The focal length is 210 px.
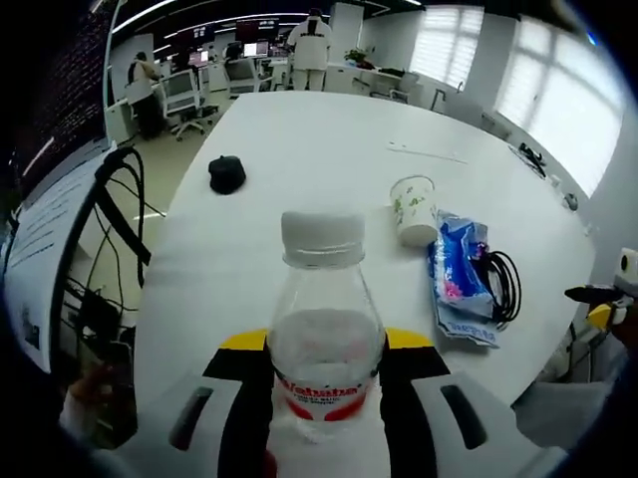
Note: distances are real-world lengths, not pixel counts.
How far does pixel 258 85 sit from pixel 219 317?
2.638 m

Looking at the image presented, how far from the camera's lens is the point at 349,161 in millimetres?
405

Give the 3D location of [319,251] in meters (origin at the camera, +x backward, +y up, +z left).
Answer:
(-0.071, -0.005, 0.002)

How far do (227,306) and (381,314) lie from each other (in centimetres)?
16.8

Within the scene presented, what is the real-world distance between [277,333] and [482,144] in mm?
1142

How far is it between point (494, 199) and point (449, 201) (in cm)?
20.4

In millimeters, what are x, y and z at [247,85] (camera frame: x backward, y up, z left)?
(-1886, 1794, 926)

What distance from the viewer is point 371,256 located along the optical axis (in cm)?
26.4

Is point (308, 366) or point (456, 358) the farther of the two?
point (456, 358)

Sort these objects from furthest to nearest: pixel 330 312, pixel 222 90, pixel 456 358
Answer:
pixel 222 90
pixel 456 358
pixel 330 312

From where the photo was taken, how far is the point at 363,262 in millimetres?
257

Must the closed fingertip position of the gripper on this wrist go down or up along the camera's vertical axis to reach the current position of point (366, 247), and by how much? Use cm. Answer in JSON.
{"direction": "up", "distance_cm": 3.7}

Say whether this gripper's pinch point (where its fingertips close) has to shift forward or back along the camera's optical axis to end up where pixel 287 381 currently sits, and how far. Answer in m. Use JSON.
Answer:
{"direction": "back", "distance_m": 0.047}

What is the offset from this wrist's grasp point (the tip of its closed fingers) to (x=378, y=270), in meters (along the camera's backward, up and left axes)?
(-0.128, 0.010, -0.067)

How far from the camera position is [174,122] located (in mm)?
2052

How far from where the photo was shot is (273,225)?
27.9 centimetres

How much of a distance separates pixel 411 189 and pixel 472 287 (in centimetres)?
15.2

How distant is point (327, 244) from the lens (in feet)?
0.229

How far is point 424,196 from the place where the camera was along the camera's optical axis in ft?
0.839

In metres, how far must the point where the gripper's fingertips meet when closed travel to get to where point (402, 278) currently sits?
0.157

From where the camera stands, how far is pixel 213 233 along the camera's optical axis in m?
0.259

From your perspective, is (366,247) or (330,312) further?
(366,247)

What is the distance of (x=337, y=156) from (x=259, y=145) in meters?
0.172

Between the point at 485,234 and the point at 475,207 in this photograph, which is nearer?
the point at 485,234

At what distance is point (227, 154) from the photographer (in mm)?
386

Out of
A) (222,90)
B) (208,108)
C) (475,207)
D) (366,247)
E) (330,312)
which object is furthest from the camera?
(222,90)

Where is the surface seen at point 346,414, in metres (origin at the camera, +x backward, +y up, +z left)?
(-0.083, -0.096, -0.011)
